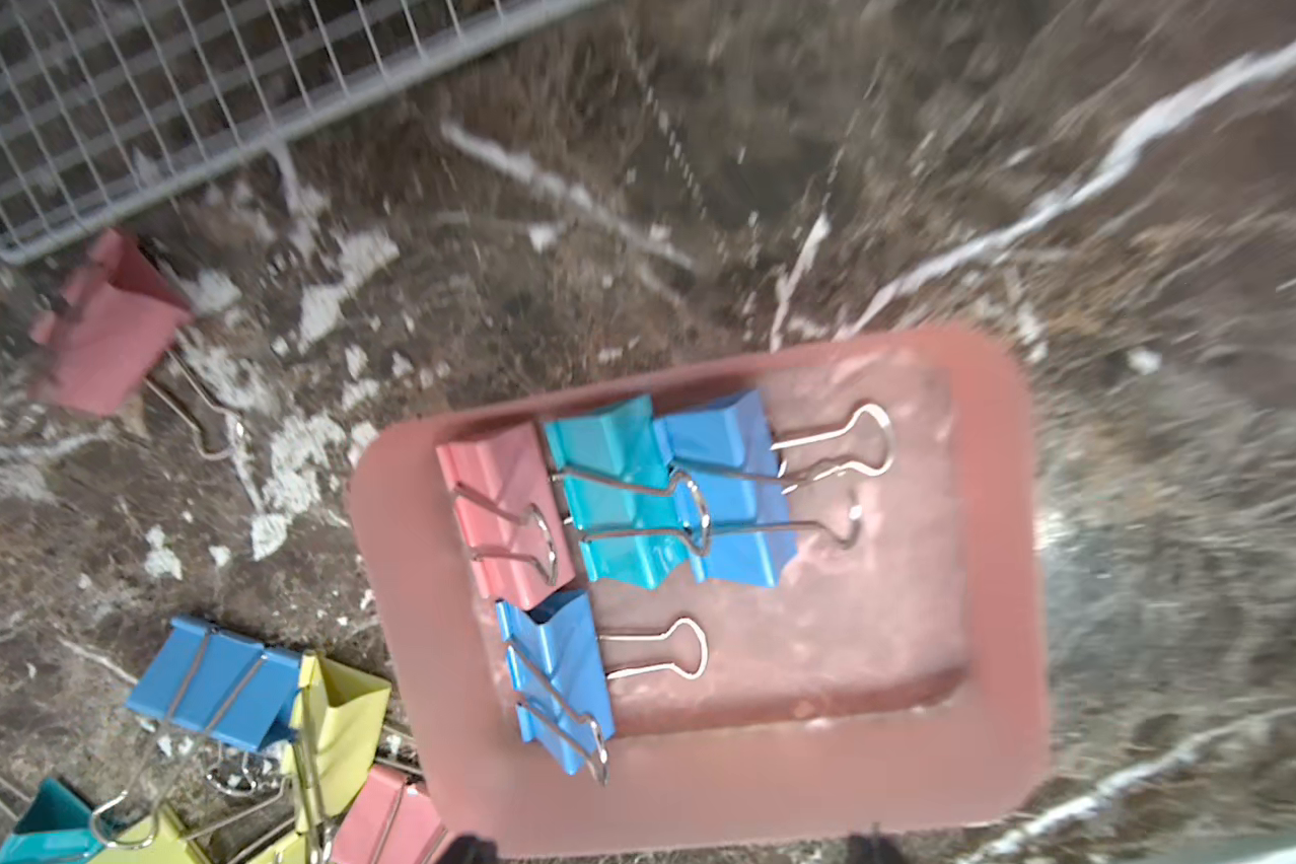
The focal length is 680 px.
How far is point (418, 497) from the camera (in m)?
0.23
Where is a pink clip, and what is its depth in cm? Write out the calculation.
Location: (492, 470)
Endpoints: (486, 438), (532, 608)
Apparent size = √((532 − 486)² + (608 − 438)²) = 176 px
Real size ≈ 5.1 cm
Depth = focal length × real size ÷ apparent size = 680 × 5.1 ÷ 176 = 19.7 cm
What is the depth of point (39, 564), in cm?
25.6
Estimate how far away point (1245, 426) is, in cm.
19.6
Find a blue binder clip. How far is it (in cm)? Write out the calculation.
Location: (606, 456)
Endpoints: (601, 411), (661, 582)
Apparent size = √((661 − 601)² + (582 − 411)²) = 181 px
Real size ≈ 5.2 cm
Depth = focal length × real size ÷ apparent size = 680 × 5.2 ÷ 181 = 19.5 cm
